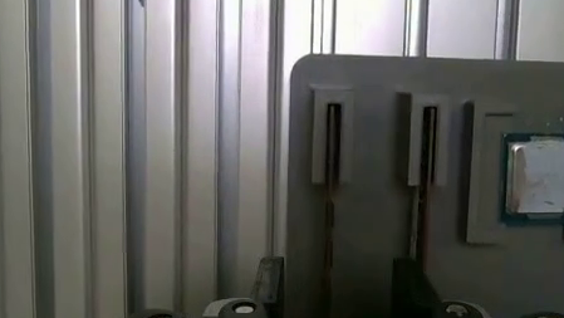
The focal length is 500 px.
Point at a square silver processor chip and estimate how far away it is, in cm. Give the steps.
Pixel: (547, 166)
Edges: (544, 217), (547, 137)
Size in the image = sqrt((547 - 544)^2 + (217 - 137)^2) = 80 px
Real size ≈ 3.2 cm
Distance from the camera = focal length * real size / size in the image = 500 * 3.2 / 80 = 20.0 cm
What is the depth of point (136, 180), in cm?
21.3
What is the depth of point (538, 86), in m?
0.204
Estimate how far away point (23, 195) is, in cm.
21.2
